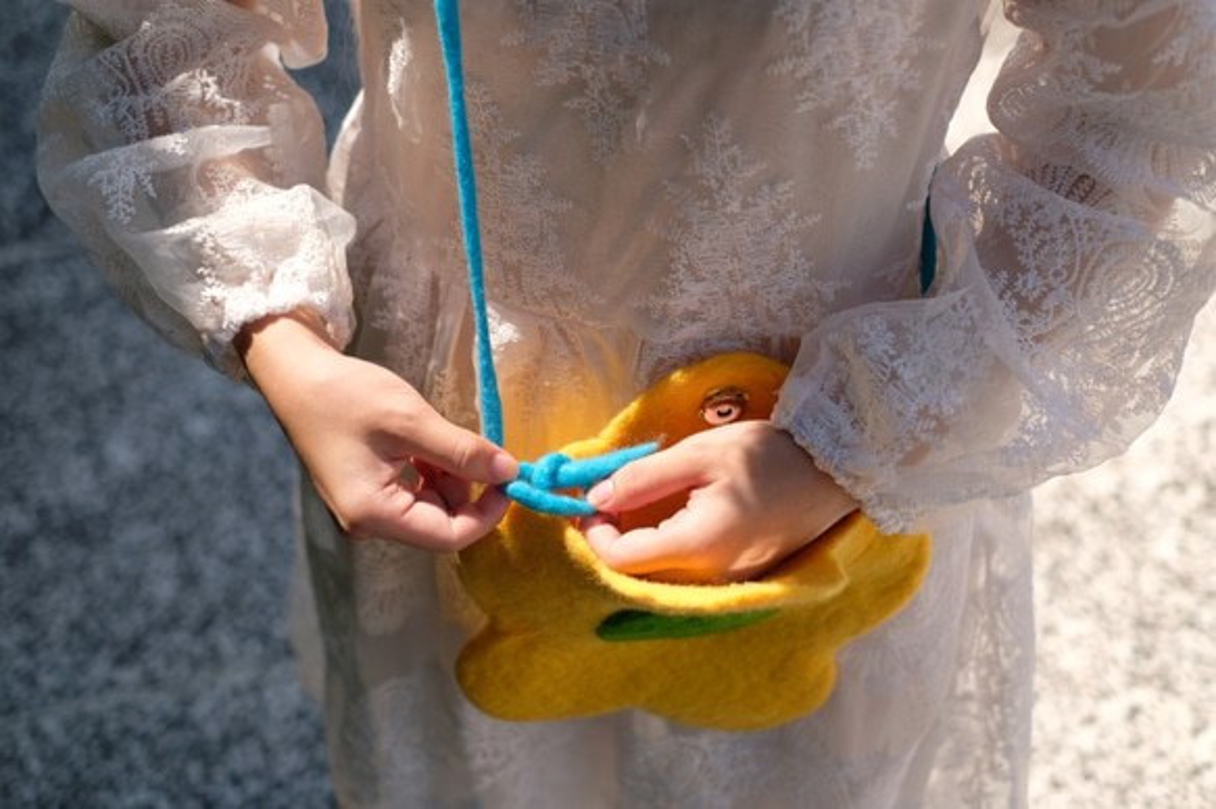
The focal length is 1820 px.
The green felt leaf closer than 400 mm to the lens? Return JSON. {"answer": false}
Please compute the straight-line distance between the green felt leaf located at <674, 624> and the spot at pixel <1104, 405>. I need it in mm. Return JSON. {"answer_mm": 184}
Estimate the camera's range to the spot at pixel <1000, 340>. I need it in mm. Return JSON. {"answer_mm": 676}
